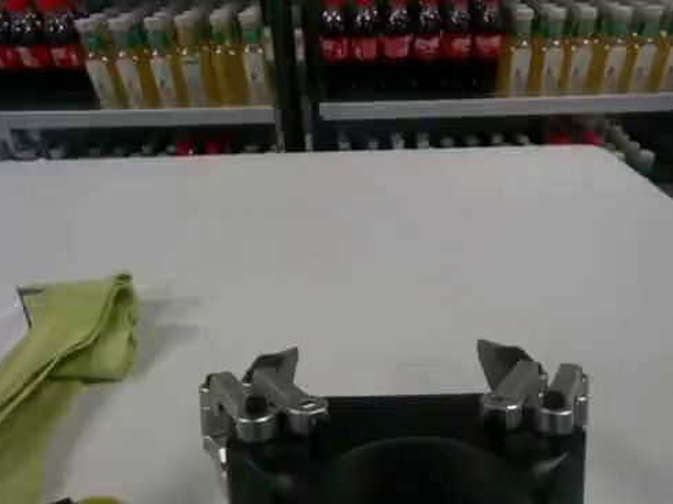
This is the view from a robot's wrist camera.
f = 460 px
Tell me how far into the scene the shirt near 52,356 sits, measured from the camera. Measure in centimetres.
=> 30.8 cm
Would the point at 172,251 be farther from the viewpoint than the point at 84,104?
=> no
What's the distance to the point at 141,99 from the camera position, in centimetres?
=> 114.4 cm
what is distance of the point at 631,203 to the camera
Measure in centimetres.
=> 48.1 cm
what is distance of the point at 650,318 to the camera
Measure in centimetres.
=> 32.3 cm
